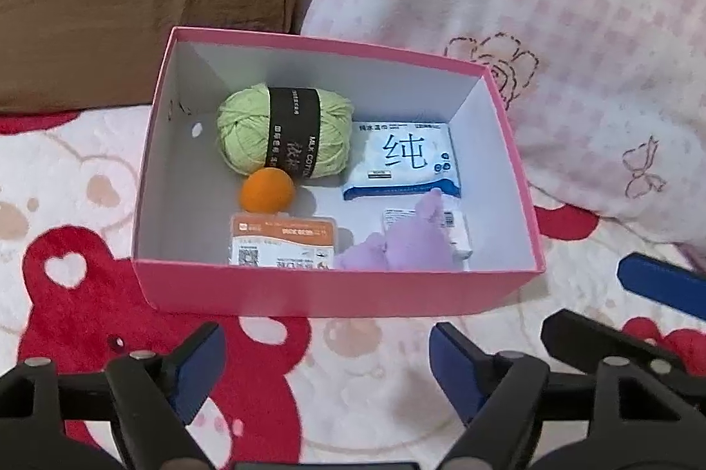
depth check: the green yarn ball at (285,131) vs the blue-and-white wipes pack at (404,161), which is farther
The blue-and-white wipes pack.
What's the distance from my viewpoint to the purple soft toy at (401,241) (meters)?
0.366 meters.
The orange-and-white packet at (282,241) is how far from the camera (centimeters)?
36.6 centimeters.
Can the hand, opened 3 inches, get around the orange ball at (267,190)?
Yes.
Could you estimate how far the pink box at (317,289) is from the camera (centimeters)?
31.3 centimeters.
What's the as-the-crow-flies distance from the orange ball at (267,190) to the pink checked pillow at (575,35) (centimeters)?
31.7 centimeters.
